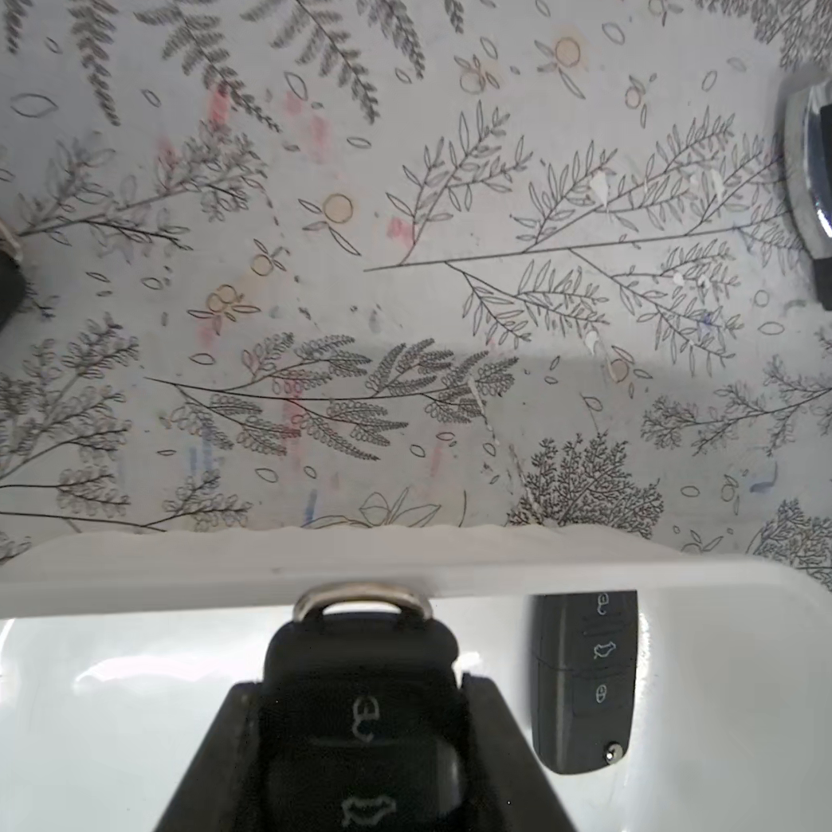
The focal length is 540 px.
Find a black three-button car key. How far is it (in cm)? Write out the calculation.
Pixel: (588, 623)
Endpoints: (531, 682), (634, 682)
Size in pixels = 634 − 531 = 103 px
Physical size ≈ 3.4 cm
Depth = focal length × physical size / size in pixels = 540 × 3.4 / 103 = 17.8 cm
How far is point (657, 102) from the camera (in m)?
0.179
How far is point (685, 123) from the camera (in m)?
0.182
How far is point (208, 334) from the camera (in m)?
0.155
